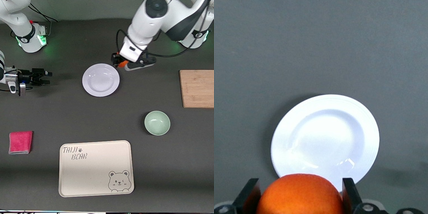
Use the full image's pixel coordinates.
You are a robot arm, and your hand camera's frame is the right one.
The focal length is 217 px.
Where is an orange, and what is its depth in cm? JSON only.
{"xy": [300, 210], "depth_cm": 12.3}
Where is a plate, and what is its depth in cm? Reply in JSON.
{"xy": [325, 138], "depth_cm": 45.4}
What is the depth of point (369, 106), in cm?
46.2
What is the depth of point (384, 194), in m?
0.545
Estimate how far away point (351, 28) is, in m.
0.406
